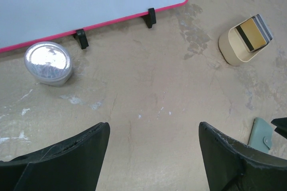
The distance between the lens and the round silver tin at x=48, y=64 is 24.6 centimetres.
From the hand's current position, the tan tray at x=232, y=49 is to the right.
To center on the round silver tin at x=48, y=64, the arm must translate left.
